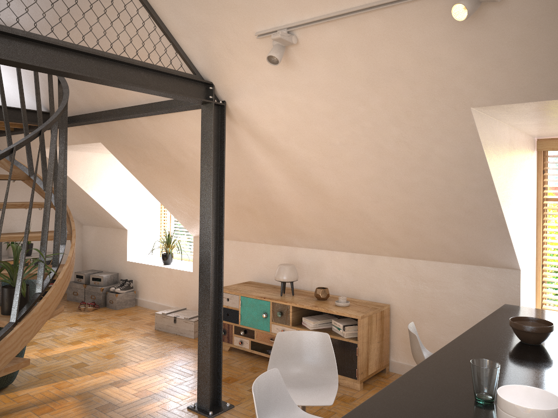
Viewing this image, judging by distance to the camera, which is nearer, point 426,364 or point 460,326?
point 426,364

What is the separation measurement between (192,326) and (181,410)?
181 centimetres

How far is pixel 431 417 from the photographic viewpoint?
1656 mm

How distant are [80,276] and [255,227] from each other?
3.55 m

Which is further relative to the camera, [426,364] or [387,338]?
[387,338]

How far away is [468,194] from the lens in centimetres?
343

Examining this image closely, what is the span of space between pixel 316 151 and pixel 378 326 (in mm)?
1759

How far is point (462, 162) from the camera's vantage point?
320 cm

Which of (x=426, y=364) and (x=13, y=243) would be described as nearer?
(x=426, y=364)

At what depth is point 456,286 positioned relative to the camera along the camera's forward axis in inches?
165

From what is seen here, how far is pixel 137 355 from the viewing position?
491cm

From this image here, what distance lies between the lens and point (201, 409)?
12.1ft

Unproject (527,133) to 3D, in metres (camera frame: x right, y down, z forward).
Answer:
(2.06, -0.45, 3.99)

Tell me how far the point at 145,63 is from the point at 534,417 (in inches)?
113

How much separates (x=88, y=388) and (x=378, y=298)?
106 inches

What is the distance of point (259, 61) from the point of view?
10.7ft

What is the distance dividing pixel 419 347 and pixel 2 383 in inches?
133

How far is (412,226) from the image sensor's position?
4.03m

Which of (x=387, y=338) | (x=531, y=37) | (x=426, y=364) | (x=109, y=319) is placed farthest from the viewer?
(x=109, y=319)

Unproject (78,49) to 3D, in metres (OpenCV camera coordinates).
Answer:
(-1.16, -0.81, 2.80)

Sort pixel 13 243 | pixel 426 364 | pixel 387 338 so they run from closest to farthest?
pixel 426 364 < pixel 387 338 < pixel 13 243

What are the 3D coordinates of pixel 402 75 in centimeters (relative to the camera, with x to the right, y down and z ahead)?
(73, -67, 285)

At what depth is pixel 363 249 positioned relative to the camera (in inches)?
184
